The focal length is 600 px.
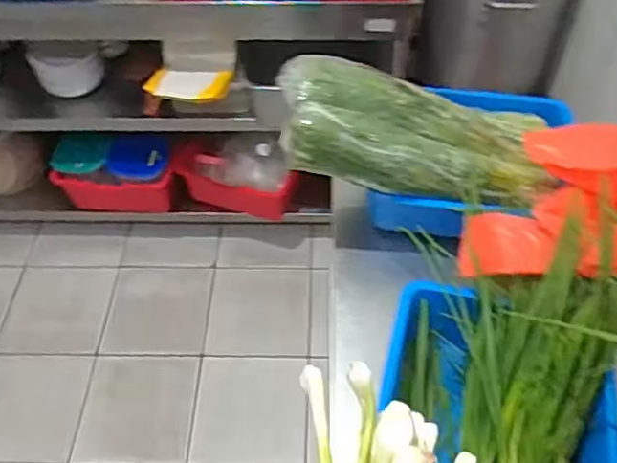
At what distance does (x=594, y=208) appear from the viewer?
26.28 inches

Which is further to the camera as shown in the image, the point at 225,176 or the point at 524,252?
the point at 225,176

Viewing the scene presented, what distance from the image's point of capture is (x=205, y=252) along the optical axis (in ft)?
6.13

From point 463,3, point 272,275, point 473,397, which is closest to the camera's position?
point 473,397

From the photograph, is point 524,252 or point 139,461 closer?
point 524,252

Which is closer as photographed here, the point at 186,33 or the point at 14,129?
the point at 186,33

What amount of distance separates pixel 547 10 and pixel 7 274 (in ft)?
5.66

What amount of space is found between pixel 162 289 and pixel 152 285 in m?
0.04

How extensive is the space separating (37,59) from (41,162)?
317 millimetres

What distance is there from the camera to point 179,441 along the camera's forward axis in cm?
157.4

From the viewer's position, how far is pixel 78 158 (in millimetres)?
1735

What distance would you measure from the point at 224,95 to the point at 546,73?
85.2cm

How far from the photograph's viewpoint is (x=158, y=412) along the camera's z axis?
1.60 m

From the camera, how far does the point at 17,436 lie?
1554 millimetres

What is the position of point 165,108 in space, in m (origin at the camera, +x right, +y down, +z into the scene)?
(-0.374, -0.320, 1.560)

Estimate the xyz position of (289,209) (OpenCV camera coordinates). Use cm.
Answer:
(-5.7, -6.7, 178.1)

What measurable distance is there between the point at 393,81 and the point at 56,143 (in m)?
1.25

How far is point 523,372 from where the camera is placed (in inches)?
24.41

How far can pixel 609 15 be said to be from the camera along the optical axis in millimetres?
1291

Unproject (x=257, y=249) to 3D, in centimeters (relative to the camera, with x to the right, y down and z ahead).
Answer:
(-15.6, 5.5, 184.3)

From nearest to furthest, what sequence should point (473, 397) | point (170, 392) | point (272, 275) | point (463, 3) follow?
point (473, 397)
point (463, 3)
point (170, 392)
point (272, 275)

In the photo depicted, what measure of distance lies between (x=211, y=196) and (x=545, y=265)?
4.098 feet

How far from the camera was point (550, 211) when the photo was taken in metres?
0.68
